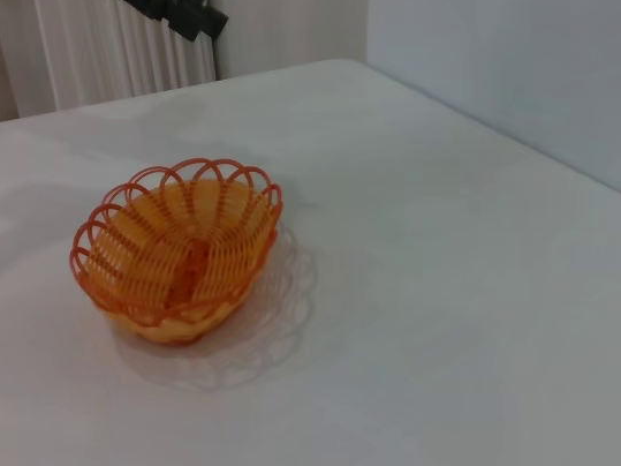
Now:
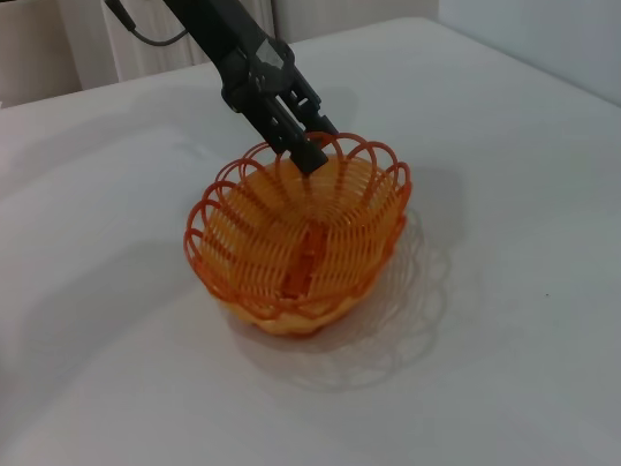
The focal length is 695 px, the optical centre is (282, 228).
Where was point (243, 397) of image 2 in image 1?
[164, 413]
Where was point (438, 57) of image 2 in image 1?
[363, 95]
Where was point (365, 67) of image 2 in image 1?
[295, 103]
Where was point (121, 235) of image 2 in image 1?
[50, 260]
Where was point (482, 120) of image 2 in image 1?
[400, 155]
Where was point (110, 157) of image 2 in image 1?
[42, 184]
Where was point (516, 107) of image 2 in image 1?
[432, 144]
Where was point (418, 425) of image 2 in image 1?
[328, 435]
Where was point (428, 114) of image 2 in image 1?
[351, 148]
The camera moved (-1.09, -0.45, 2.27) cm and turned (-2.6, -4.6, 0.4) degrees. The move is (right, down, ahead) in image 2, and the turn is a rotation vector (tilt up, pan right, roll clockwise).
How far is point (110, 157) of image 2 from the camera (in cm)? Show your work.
Same point in image 1: (42, 184)
Lens distortion: small
Without the rotation = (42, 184) rotated by (2.6, 4.6, -0.4) degrees = (102, 155)
Shift in x = 102 - 110 = -8 px, too small to triangulate
Depth by eye: about 57.3 cm
